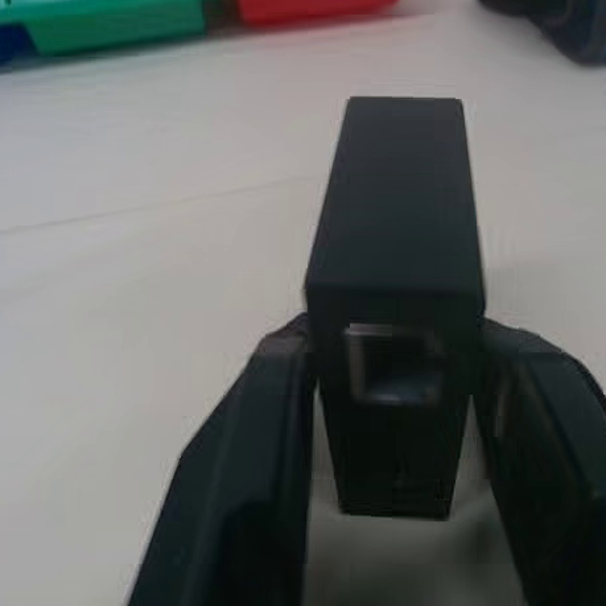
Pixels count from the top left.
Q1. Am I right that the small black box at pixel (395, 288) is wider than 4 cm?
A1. No

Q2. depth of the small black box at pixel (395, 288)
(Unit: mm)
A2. About 71 mm

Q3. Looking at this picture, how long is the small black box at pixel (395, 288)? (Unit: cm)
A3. About 8.3 cm

